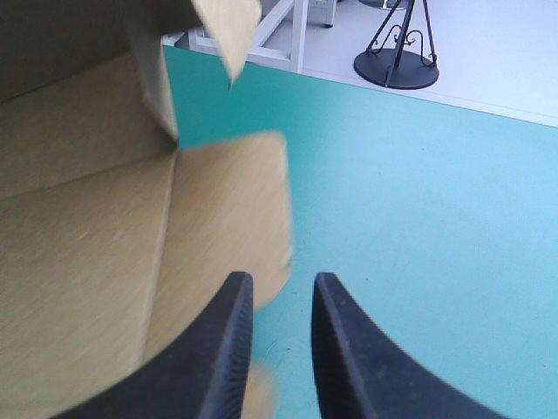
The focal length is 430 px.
Query: Which sits closer to the camera, the spot at column 232, row 394 or the spot at column 410, row 142, in this frame?
Result: spot at column 232, row 394
Query: need distance the spot at column 377, row 116 to the spot at column 386, row 121
(Unit: centimeters)
Result: 1.7
Query: Estimate the distance that separates the spot at column 439, row 95 and the spot at column 410, row 142. (Unit: centimeters)
Result: 181.1
Query: which one closer to camera, the spot at column 345, row 340 or the spot at column 386, row 121?
Result: spot at column 345, row 340
